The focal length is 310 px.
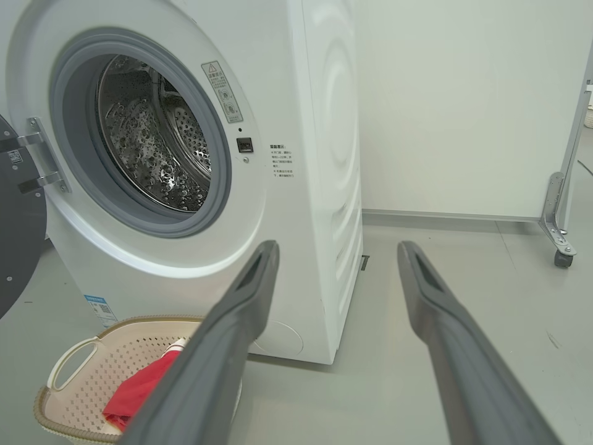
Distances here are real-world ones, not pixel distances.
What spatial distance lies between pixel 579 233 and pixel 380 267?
729mm

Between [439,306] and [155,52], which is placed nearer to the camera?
[439,306]

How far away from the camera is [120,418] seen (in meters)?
0.56

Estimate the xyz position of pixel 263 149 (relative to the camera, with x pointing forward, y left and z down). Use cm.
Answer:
(43.5, 4.6, -10.1)

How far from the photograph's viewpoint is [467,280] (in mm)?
821

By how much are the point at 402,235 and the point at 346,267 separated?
0.46m

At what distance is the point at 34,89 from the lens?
1.768 feet

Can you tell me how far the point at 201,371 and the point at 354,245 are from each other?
80.7cm

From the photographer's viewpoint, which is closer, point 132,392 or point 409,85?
point 132,392

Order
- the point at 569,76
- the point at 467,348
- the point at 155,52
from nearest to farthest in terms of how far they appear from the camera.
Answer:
1. the point at 467,348
2. the point at 155,52
3. the point at 569,76

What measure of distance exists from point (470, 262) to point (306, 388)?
63.9 cm

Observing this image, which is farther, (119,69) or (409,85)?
(409,85)

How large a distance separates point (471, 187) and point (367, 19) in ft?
1.97

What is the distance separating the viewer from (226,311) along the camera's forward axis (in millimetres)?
80

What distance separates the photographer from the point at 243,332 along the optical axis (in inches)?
3.09

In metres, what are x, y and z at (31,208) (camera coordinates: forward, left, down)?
(0.571, 0.471, -0.024)

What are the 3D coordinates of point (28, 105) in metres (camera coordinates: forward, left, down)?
(0.558, 0.461, -0.199)

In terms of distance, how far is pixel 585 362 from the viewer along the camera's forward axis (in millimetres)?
538

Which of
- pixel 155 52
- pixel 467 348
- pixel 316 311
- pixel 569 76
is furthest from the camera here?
pixel 569 76

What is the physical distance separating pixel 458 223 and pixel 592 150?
146.4 centimetres

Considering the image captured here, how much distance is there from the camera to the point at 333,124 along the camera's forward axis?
559mm

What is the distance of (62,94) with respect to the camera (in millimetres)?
531

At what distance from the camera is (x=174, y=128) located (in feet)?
2.31
